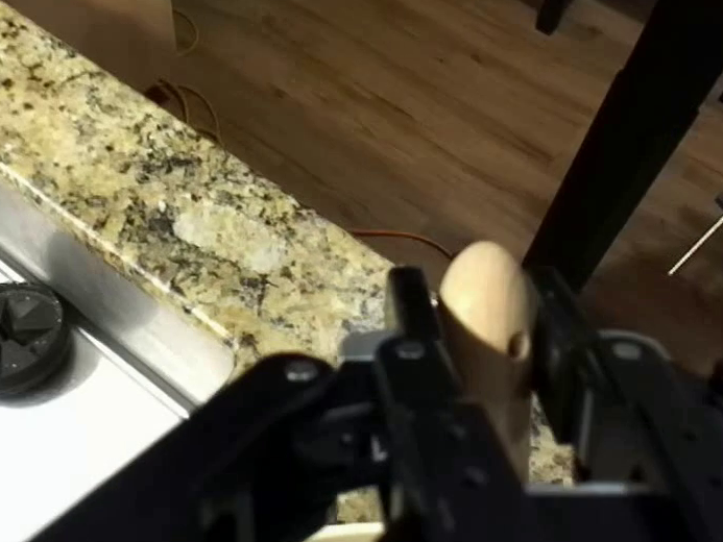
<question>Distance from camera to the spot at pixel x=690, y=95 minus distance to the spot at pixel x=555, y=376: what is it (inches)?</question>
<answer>Along the optical axis, the spot at pixel x=690, y=95 is offset behind the spot at pixel x=555, y=376 by 23.3 in.</answer>
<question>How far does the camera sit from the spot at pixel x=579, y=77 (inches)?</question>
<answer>The camera is separated from the spot at pixel x=579, y=77 by 65.8 in.</answer>
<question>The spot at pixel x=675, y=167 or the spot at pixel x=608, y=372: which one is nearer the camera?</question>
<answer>Weighing the spot at pixel x=675, y=167 against the spot at pixel x=608, y=372 for camera distance, the nearer is the spot at pixel x=608, y=372.</answer>
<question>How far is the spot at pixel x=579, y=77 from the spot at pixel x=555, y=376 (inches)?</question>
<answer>Between the spot at pixel x=579, y=77 and the spot at pixel x=555, y=376, the distance is 64.9 in.</answer>
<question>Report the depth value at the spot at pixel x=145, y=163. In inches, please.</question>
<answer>Relative to the camera, the spot at pixel x=145, y=163 sits at a depth of 16.7 in.</answer>
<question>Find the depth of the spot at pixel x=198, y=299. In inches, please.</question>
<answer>From the lens, the spot at pixel x=198, y=299 is about 15.2 in away.</answer>
